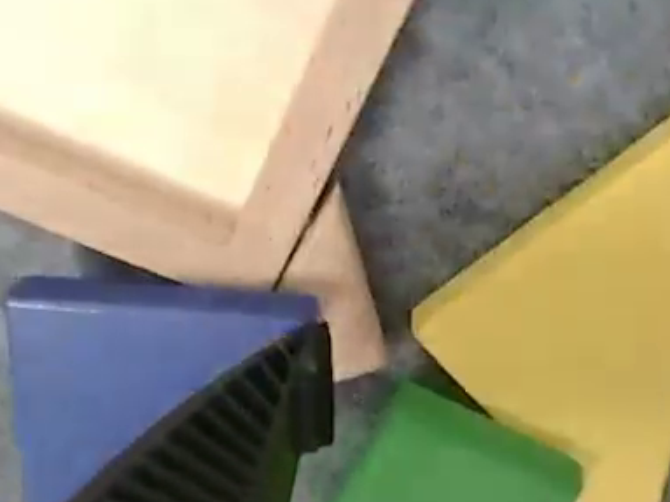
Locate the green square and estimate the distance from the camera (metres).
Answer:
(452, 492), 0.143 metres

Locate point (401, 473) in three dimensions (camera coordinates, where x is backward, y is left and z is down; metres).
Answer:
(-0.142, -0.012, 0.039)

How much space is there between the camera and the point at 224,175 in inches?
5.01

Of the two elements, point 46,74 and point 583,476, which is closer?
point 46,74

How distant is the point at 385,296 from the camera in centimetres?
14.0

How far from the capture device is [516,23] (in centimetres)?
11.9

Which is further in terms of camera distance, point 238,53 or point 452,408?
point 452,408

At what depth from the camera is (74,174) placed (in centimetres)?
12.2

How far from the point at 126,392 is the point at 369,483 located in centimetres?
4.6

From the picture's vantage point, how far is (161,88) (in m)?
0.122

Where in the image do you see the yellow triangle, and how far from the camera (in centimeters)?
(609, 303), 13.0 centimeters

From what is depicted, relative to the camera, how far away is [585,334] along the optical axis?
133 millimetres

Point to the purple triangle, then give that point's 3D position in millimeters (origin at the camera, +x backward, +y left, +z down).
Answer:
(128, 368), at (-127, 32, 18)

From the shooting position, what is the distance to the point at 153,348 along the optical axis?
0.125 m

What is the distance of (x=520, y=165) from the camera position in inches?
5.06

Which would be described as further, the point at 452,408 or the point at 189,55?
the point at 452,408

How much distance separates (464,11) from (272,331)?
0.187ft

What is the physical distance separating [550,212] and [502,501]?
2.08 inches

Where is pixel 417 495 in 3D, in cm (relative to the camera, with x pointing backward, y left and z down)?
(-14.4, -1.5, 4.4)
